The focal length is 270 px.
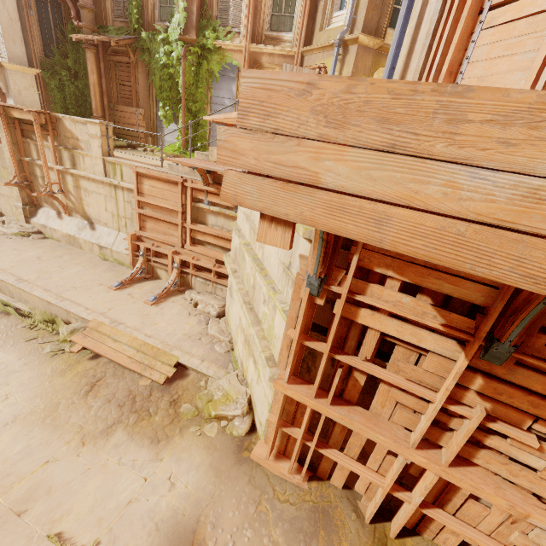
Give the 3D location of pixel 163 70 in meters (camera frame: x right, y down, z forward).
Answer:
(-4.86, -8.98, 12.09)

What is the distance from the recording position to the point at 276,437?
14.2ft

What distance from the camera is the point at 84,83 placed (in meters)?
13.4

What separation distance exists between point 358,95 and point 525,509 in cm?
395

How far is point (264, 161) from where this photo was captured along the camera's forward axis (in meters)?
1.29

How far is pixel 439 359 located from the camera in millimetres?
2645

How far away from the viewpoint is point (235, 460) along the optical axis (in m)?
4.50

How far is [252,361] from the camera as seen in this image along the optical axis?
5.29 m

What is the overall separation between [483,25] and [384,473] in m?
5.82

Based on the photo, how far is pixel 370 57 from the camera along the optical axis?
879cm

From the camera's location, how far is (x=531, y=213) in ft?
3.05

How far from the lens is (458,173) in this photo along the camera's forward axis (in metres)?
0.98

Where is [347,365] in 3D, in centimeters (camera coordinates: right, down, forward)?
(90, 111, 328)

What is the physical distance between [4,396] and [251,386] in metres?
5.13

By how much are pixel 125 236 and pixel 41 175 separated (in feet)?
14.3

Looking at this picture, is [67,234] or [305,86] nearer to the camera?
[305,86]

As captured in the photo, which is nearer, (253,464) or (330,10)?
(253,464)

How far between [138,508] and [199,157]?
25.3 ft

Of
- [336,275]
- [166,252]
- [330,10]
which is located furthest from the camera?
[330,10]

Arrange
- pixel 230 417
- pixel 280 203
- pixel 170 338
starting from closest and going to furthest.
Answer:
pixel 280 203 < pixel 230 417 < pixel 170 338

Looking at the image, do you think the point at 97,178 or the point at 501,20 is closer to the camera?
the point at 501,20

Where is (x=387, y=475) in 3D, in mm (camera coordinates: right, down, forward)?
(1459, 2576, 3471)

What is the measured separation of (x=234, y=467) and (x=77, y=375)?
4.20m
